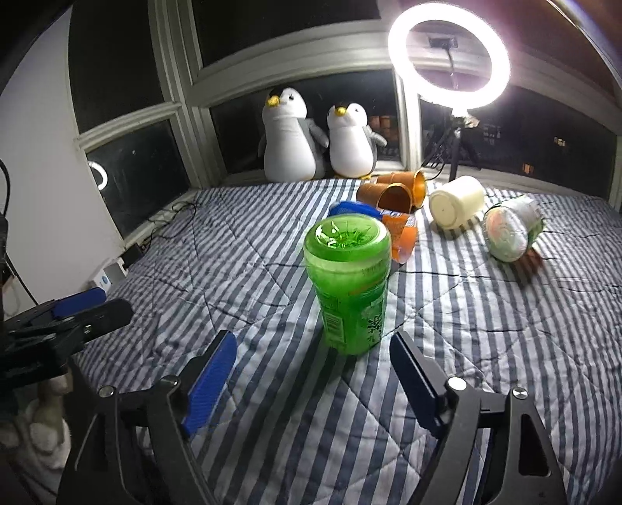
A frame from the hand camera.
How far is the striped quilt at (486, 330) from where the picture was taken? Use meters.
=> about 0.208 m
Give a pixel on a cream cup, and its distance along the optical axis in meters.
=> (457, 206), 0.321 m
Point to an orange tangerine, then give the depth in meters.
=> I'd need a view that shows the orange tangerine, and this one doesn't.
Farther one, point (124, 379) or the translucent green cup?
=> point (124, 379)
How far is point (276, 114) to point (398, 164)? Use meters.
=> about 0.382 m
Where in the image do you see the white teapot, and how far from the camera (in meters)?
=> The camera can't see the white teapot from here.
